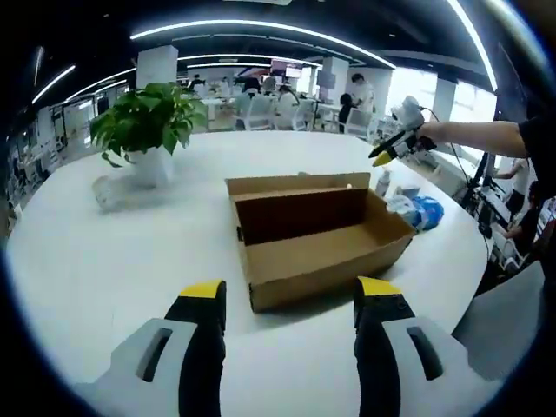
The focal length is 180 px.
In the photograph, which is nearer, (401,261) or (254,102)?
(401,261)

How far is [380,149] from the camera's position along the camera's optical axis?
416 millimetres

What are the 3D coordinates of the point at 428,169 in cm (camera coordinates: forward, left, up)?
(345.2, -348.7, 79.2)

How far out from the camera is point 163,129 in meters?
0.319

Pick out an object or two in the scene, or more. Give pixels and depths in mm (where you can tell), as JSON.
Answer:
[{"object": "white table", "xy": [103, 261]}, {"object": "brown cardboard shoe box", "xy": [326, 248], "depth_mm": 342}, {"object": "potted green plant", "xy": [146, 126], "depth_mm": 320}]

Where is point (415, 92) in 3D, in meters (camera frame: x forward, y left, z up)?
(3.669, -3.813, 3.221)

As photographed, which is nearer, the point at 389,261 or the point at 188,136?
the point at 389,261

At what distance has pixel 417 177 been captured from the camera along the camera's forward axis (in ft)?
2.448

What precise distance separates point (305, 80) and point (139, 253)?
21.758 ft

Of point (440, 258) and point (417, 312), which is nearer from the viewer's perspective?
point (417, 312)

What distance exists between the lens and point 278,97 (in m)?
2.546

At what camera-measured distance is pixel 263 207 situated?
311 millimetres

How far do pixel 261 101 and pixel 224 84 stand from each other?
373.8 centimetres

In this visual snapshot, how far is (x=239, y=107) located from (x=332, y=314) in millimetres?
2758

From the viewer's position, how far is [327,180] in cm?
51.2

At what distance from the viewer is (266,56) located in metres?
4.869

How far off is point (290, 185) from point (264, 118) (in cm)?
243.4

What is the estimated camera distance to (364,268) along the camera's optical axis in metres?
0.253
